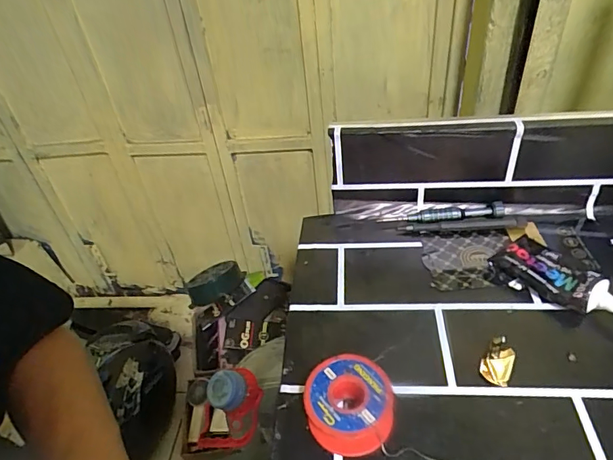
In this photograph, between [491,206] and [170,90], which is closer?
[491,206]

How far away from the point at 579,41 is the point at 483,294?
1.878 feet

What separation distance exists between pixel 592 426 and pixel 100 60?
3.357 ft

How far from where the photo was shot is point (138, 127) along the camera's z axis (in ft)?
3.389

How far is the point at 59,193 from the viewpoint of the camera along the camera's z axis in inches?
46.09

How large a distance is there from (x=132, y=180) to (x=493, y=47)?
866mm

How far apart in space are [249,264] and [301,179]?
333 millimetres

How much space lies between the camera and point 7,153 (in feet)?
3.577

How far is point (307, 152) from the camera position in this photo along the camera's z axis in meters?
1.035

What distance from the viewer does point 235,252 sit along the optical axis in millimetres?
1252

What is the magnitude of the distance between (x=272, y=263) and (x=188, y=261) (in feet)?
0.802

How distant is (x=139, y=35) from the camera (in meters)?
0.900

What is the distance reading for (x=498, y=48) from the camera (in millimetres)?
745

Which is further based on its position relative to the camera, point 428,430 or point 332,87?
point 332,87

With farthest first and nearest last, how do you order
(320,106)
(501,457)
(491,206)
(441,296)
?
(320,106) → (491,206) → (441,296) → (501,457)

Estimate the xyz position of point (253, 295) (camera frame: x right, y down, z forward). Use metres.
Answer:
(-0.138, 0.172, 1.178)

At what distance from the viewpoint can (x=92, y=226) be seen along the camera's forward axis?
48.78 inches

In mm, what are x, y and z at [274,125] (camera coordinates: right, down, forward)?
(-71, -233, 1005)

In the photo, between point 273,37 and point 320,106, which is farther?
point 320,106

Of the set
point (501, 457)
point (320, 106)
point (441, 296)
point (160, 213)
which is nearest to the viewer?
point (501, 457)

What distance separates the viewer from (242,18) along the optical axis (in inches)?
33.53

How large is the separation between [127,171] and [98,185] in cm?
10.1

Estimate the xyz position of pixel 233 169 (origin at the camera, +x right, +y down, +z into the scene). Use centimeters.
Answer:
(-17.5, -14.6, 107.6)
